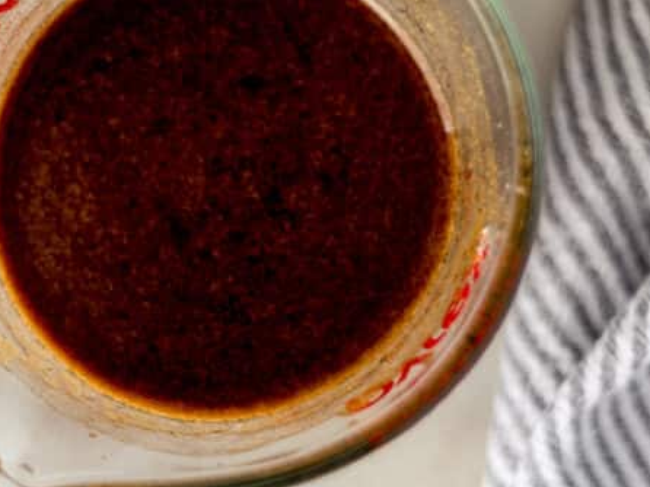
Question: How far is the dark brown sauce near (217, 180) to point (408, 279), in centimetres? No need to be exact. Write numbers in words.
Answer: three centimetres

Question: So is the dark brown sauce near (217, 180) further from the camera than 17 centimetres, would you say? True or false?
Answer: true

Question: Report the point-to-point distance between point (414, 384) and the glass rim near (229, 477). I need it in centimetres. No need to be exact. Write numbers in words.
Answer: three centimetres

Question: How far is the glass rim near (229, 477) from where the picture was taken, in centimetres? No need to be exact. Write numbers in words.
Answer: thirty-four centimetres

Question: How far back from the lens is point (547, 305), in centimetres? No need to be exact. Write numbers in words.
Answer: thirty-six centimetres

Question: what depth is point (414, 384) at
I need it in centimetres. No need to be exact. Write numbers in words.
Answer: thirty-five centimetres

Question: Give the 3D distance separating point (547, 305) and point (644, 47). I need it in centimetres. No need to be exact. Write numbers in words.
Answer: four centimetres

